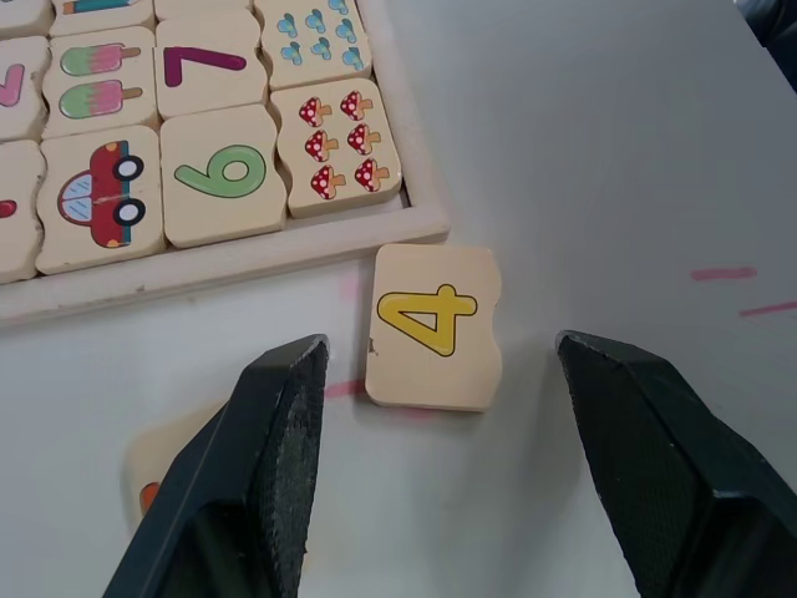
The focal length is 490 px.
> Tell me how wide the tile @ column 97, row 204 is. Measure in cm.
The tile @ column 97, row 204: about 2.7 cm.
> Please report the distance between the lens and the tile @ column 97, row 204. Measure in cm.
It's about 11.1 cm away.
